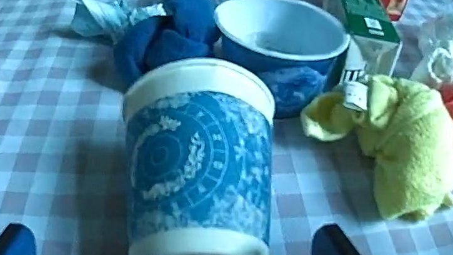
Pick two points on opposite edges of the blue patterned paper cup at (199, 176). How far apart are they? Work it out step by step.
Actual size ≈ 5.6 cm
Opposite edges: (129, 176), (271, 176)
Size in the image = 271 - 129 = 142 px
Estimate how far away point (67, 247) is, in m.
0.171
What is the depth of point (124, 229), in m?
0.179
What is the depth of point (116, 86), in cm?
26.1
